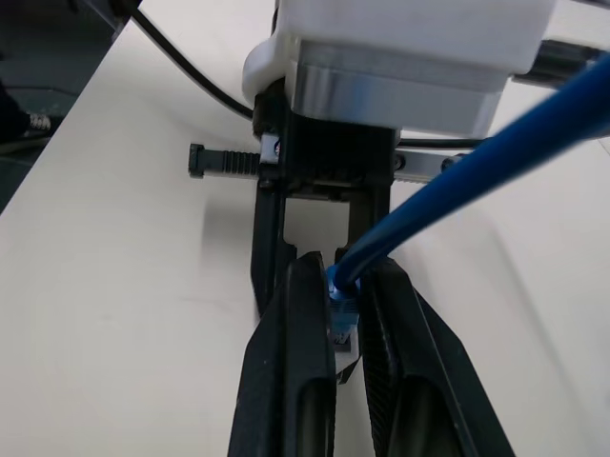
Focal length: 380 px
| depth of the spot at pixel (436,120) | 8 cm |
| farther object (the spot at pixel (394,71) | the spot at pixel (526,335)) | the spot at pixel (526,335) |
| the spot at pixel (485,256) vs the spot at pixel (451,336) farther | the spot at pixel (485,256) |
| camera depth of the spot at pixel (300,322) | 7 cm |
| sensor-to-spot at pixel (258,366) distance | 6 cm |
